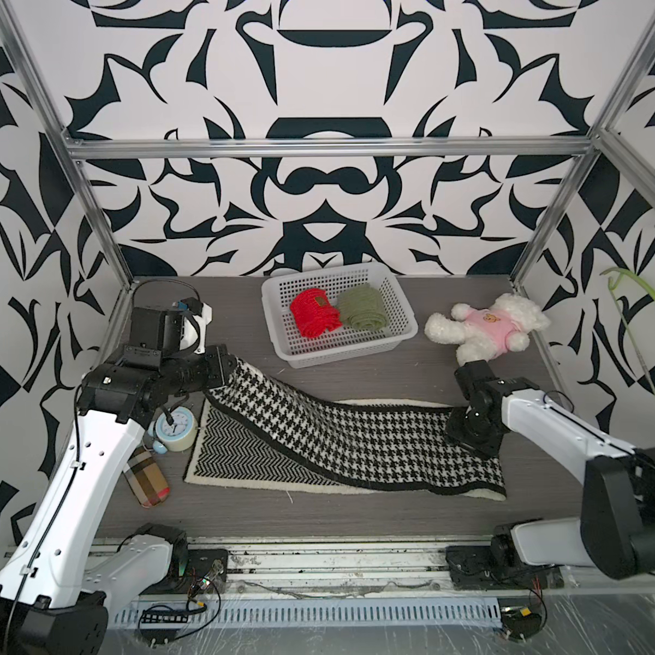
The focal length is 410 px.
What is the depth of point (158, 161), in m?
0.979
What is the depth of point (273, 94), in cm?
86.5
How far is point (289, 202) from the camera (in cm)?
107.2
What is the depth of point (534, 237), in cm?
114.4
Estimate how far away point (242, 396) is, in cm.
75.5
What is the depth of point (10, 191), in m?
0.782
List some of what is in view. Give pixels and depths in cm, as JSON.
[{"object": "green knitted scarf", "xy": [363, 307], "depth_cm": 106.1}, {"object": "white slotted cable duct", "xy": [433, 610], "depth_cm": 72.3}, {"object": "white plastic basket", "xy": [345, 341], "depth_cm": 107.7}]
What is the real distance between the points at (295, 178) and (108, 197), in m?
0.476
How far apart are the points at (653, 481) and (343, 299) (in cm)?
77.7
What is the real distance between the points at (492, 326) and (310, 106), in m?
0.659
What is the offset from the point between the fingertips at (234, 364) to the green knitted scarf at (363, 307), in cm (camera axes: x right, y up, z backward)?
27.1, 11.1, -33.1
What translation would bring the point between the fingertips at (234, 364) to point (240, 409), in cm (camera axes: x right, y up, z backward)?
0.6, -8.6, -3.2
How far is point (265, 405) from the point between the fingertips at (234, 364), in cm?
10.1
